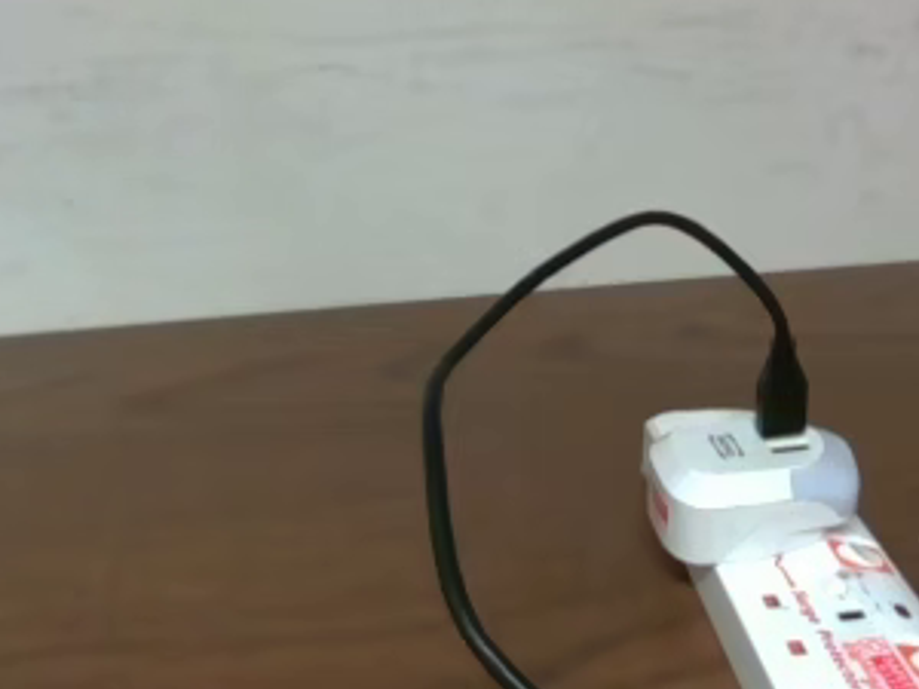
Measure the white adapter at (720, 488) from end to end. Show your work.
Real span ≈ 7.2 cm
Opposite edges: (647, 488), (856, 488)
Span in the image = 856 - 647 = 209 px
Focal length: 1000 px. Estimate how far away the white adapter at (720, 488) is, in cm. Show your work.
Distance from the camera = focal length · real span / span in the image = 1000 · 7.2 / 209 = 34.4 cm
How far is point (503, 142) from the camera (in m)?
0.581
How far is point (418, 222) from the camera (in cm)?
60.1
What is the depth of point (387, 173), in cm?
58.4
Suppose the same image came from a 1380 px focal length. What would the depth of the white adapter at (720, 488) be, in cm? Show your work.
Distance from the camera = focal length · real span / span in the image = 1380 · 7.2 / 209 = 47.5 cm
